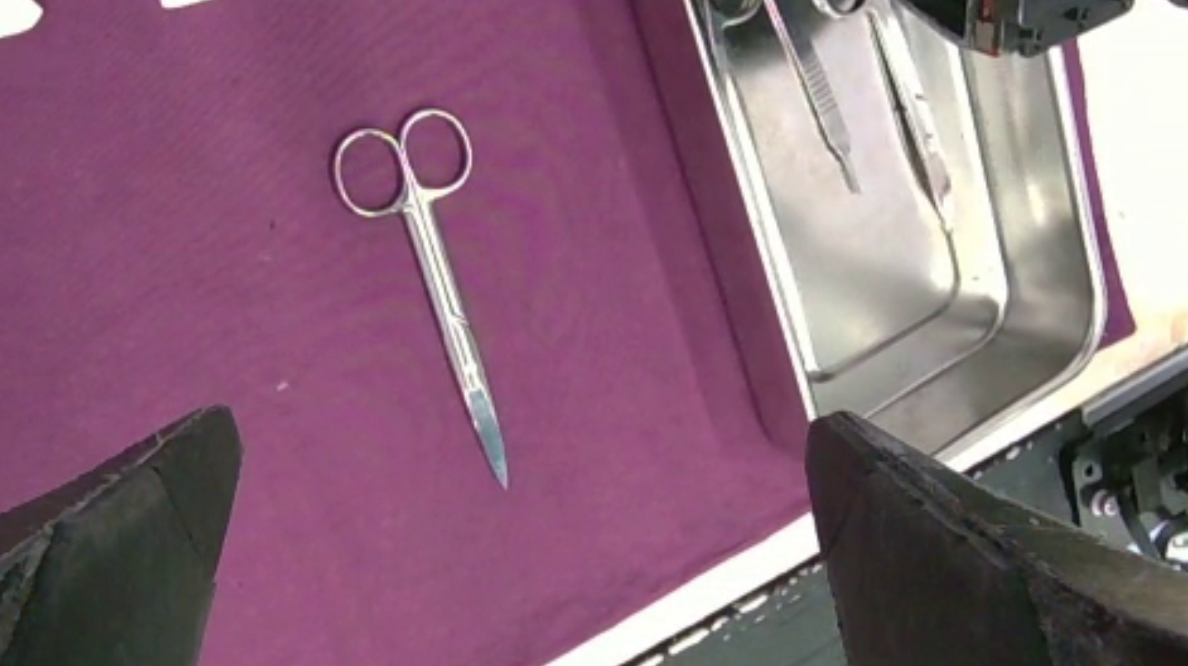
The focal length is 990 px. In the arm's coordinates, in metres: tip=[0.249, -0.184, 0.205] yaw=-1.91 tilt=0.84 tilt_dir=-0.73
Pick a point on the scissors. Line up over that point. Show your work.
Scissors: at (412, 198)
Going straight down, the gripper lands at: (305, 314)
Error right in the picture ≈ 0.036 m
Error up in the picture ≈ 0.038 m
Picture right, in the arm's axes = (cos(yaw), sin(yaw)) = (cos(-1.91), sin(-1.91)) = (-0.333, -0.943)
Picture up, in the arm's axes = (-sin(yaw), cos(yaw)) = (0.943, -0.333)
Move = error right × picture right + error up × picture up = 0.036 × (-0.333, -0.943) + 0.038 × (0.943, -0.333) = (0.024, -0.047) m
Goal = tip + move = (0.249, -0.184) + (0.024, -0.047) = (0.273, -0.231) m
Distance to move = √(0.024² + (-0.047)²) = 0.053 m
Lined up before the move (within 0.02 m)? 0.053 ≥ 0.02, so no
